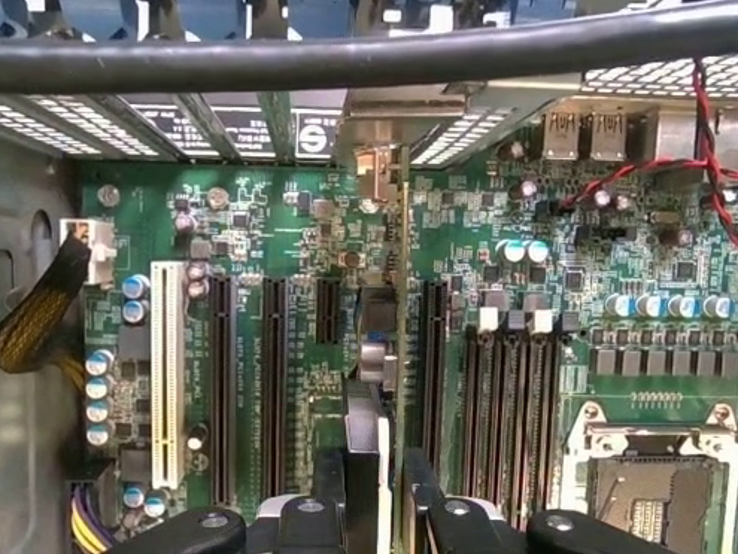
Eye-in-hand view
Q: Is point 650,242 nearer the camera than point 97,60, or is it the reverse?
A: Point 97,60.
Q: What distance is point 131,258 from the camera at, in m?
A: ~0.222 m.
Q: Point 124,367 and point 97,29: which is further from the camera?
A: Point 124,367.
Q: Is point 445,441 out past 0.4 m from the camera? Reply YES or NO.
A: NO.
